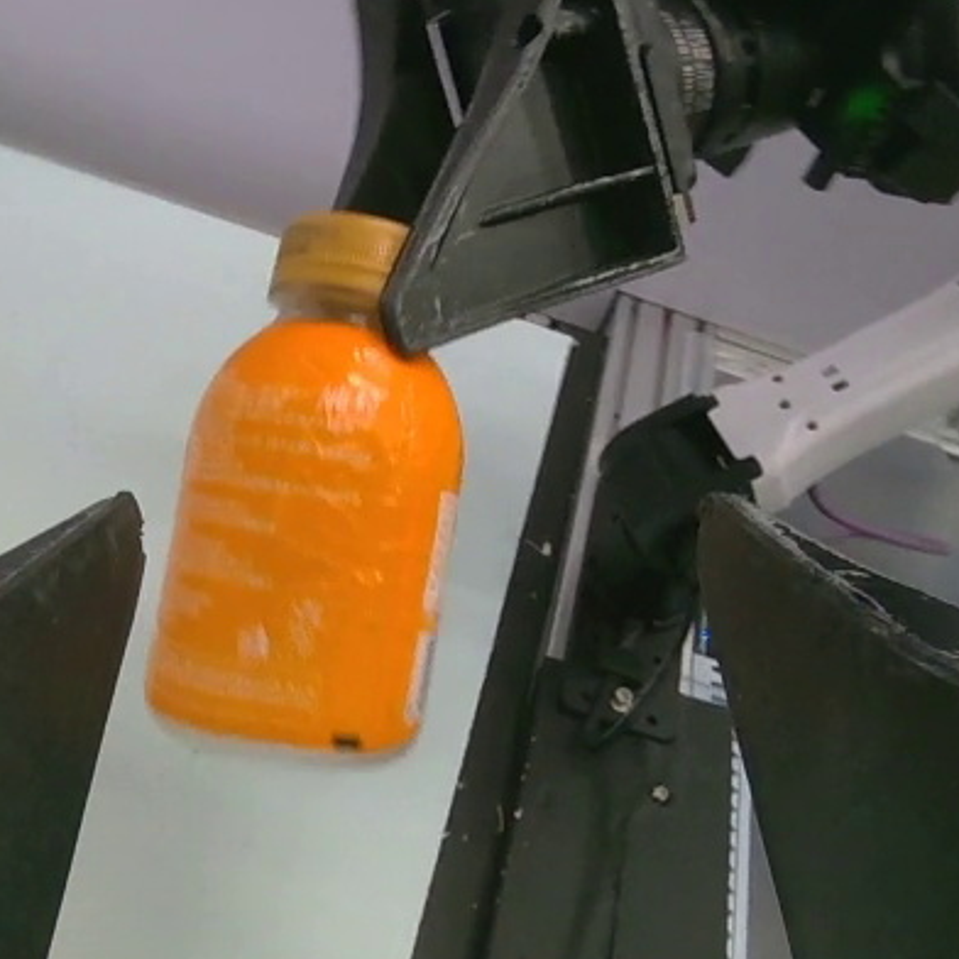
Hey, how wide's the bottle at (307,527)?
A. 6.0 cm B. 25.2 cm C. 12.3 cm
A
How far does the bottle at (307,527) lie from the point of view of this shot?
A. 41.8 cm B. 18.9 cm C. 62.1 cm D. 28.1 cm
B
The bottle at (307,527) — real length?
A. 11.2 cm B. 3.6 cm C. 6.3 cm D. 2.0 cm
A
